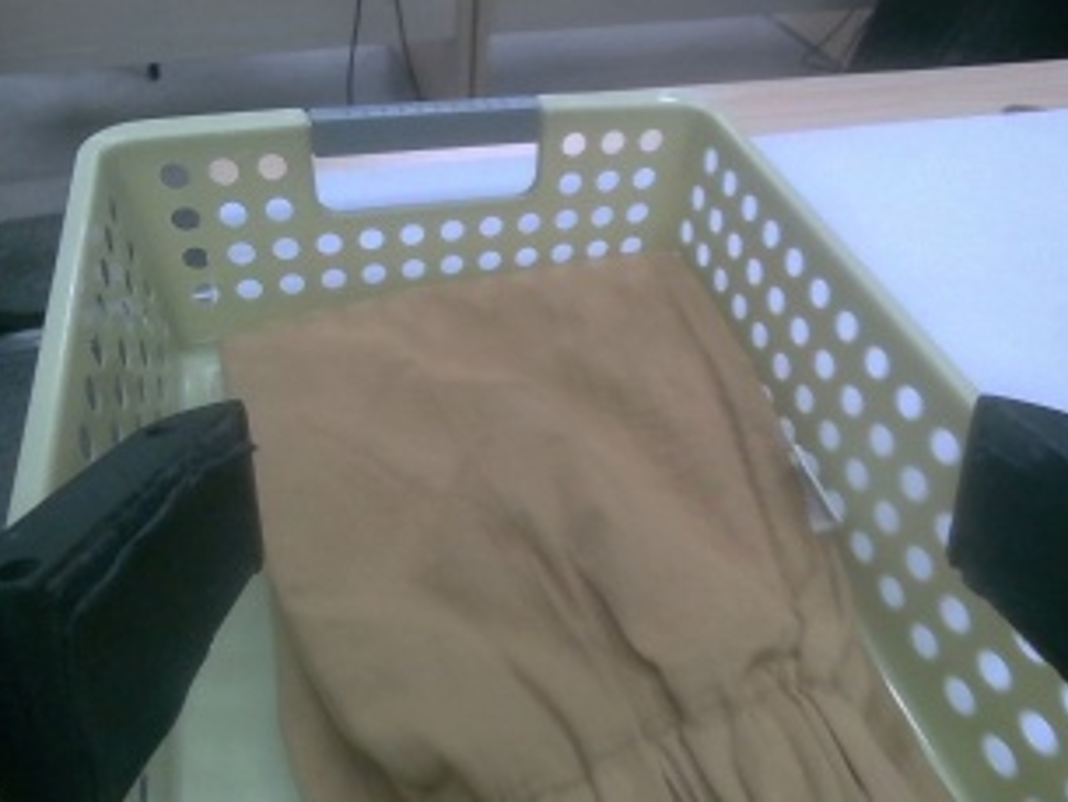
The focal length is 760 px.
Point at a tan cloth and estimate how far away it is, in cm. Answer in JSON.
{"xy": [572, 639], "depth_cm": 18.8}
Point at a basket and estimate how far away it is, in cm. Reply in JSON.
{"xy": [204, 250], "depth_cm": 25.9}
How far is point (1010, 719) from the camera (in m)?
0.180
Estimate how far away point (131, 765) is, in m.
0.067
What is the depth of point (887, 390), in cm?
20.7
